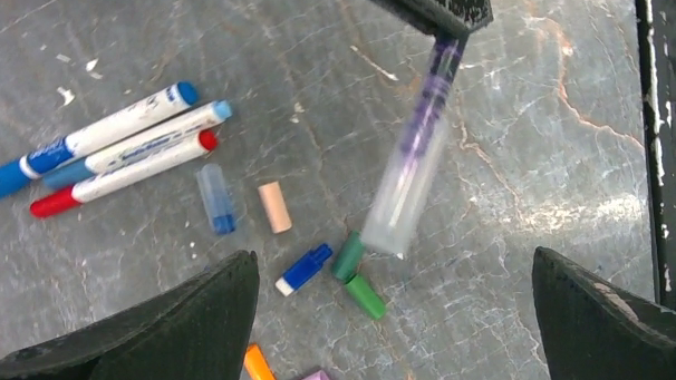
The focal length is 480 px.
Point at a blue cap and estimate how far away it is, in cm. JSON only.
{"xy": [66, 176], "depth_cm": 29.0}
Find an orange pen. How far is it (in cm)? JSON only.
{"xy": [256, 366], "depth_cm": 30.9}
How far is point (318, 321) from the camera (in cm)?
31.3
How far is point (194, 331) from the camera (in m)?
0.101
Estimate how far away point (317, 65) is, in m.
0.290
